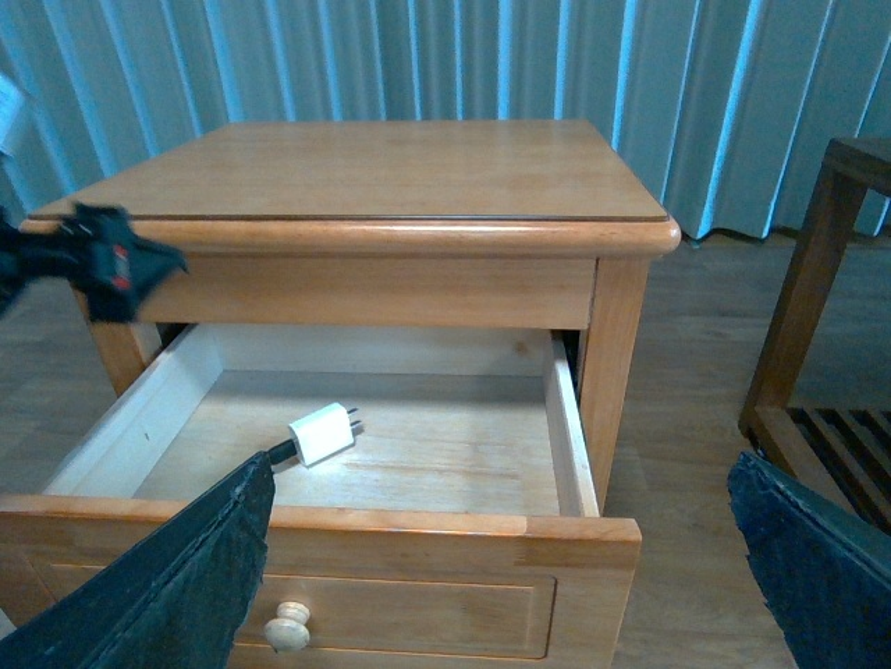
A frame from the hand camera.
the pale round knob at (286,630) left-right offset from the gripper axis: Left 3.4 inches.
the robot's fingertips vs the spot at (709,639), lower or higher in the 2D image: Higher.
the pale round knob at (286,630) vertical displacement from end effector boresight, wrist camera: Down 7.4 inches.
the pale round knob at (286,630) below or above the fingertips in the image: Below.
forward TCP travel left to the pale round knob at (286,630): 3.4 inches.
